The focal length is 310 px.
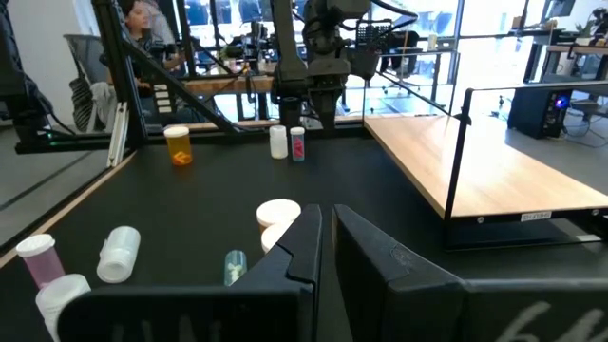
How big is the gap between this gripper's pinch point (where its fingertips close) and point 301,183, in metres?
0.43

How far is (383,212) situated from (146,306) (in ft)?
1.41

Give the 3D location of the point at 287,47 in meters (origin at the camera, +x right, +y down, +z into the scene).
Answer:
(-0.031, -0.232, 0.573)

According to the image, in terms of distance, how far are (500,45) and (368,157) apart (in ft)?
11.35

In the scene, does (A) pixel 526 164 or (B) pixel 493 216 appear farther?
(A) pixel 526 164

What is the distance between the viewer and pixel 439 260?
0.34 metres

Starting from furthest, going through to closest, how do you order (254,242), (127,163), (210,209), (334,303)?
(127,163) > (210,209) > (254,242) > (334,303)

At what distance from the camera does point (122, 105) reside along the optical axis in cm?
65.4

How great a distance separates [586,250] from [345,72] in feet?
1.22

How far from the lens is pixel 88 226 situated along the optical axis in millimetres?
435

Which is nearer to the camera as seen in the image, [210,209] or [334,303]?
[334,303]

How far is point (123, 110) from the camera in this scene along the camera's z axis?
2.144 ft

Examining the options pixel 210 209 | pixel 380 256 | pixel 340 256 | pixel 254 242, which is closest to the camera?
pixel 380 256

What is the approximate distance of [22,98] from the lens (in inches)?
26.36

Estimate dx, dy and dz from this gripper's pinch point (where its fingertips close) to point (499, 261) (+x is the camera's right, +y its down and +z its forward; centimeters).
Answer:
(20.8, 8.3, 23.3)

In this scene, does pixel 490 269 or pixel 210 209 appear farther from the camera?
pixel 210 209

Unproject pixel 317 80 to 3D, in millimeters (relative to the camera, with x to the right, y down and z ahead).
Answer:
(21, -142, 480)

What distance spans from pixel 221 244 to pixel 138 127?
45.6cm

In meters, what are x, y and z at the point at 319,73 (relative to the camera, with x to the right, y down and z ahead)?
(0.023, -0.146, 0.460)

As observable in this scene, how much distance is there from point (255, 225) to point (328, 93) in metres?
0.23

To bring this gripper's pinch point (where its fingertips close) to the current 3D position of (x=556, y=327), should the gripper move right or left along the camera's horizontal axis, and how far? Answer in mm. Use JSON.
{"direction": "right", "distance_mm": 19}

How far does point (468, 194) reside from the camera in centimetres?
35.1

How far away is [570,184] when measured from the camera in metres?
0.36

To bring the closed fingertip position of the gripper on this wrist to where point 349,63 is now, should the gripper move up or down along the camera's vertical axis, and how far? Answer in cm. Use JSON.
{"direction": "up", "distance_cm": 18.0}

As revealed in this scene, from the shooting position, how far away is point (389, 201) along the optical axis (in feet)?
1.54

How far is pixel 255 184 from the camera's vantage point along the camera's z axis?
0.54 metres

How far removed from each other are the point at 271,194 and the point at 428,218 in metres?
0.24
